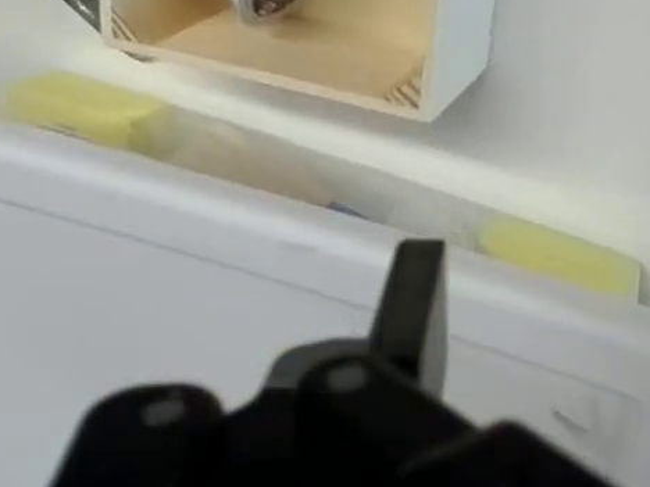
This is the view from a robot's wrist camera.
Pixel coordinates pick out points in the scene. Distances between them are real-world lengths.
Distance from pixel (496, 243) to pixel (82, 253)? Reply in plain English.
Answer: Roughly 16.2 centimetres.
Looking at this photo, is pixel (82, 253) or pixel (153, 122) farther from where the picture was taken? Reply in plain English.
Answer: That would be pixel (153, 122).
From the camera's point of view, which is nearer: pixel (510, 441) or pixel (485, 63)? Reply in plain English.
Answer: Going with pixel (510, 441).
